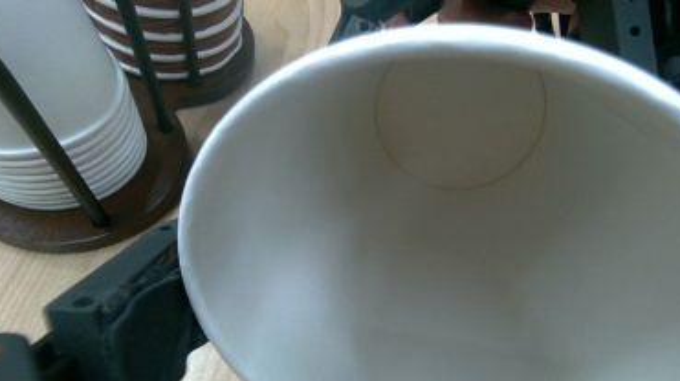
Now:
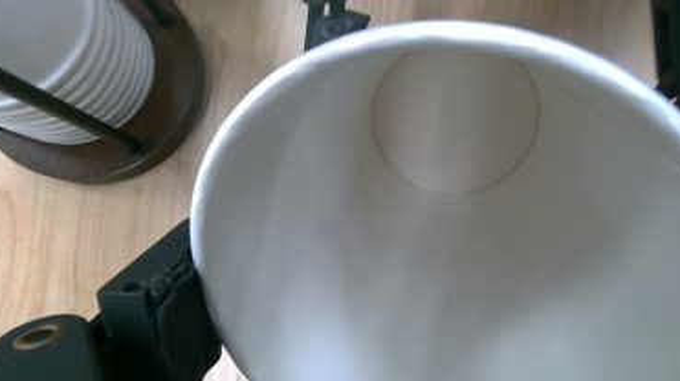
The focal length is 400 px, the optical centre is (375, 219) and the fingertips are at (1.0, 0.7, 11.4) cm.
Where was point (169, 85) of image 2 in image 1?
[152, 176]
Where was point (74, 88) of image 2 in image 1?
[79, 153]
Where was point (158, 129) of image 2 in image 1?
[130, 210]
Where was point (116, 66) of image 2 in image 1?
[118, 147]
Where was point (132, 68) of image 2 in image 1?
[129, 153]
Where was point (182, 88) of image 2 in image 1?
[164, 180]
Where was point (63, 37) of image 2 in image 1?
[91, 111]
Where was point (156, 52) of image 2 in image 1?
[149, 148]
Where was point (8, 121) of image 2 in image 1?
out of view
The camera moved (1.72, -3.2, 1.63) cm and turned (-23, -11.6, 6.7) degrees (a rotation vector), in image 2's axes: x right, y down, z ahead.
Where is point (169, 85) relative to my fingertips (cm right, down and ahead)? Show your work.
Match in image 1: (152, 176)
Lens distortion: small
Without the rotation = (152, 176) rotated by (23, 11.6, -6.7) degrees = (217, 33)
Shift in y = 33 − 85 = -52 px
Pixels from centre = 33 − 219 = -186 px
Depth = (focal length × move down − pixels from centre × move ahead) / shift = (400 × (-3.2) − (-186) × 1.63) / (-52) = (-1280 − (-303.18)) / (-52) = -976.82 / (-52) = 18.8 cm
Right of the camera ≈ -9.8 cm
Down from the camera ≈ -6.4 cm
From the fingertips = (right, down, depth) − fingertips = (-9.8, -6.4, 18.8) − (1.0, 0.7, 11.4) = (-10.8, -7.1, 7.4) cm
Would closing now pinch that exact spot? no
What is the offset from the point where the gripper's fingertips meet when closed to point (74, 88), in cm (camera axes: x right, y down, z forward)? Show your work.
Match in image 1: (79, 153)
Lens distortion: small
Without the rotation = (79, 153) rotated by (23, 11.6, -6.7) degrees = (146, 21)
Shift in x = 146 − 74 = 72 px
Pixels from centre = 146 − 375 = -229 px
Depth = (focal length × move right − pixels from centre × move ahead) / shift = (400 × 1.72 − (-229) × 1.63) / 72 = (688 − (-373.27)) / 72 = 1061.27 / 72 = 14.7 cm
Right of the camera ≈ -11.2 cm
Down from the camera ≈ -4.9 cm
From the fingertips = (right, down, depth) − fingertips = (-11.2, -4.9, 14.7) − (1.0, 0.7, 11.4) = (-12.2, -5.6, 3.3) cm
Would closing now pinch that exact spot? no
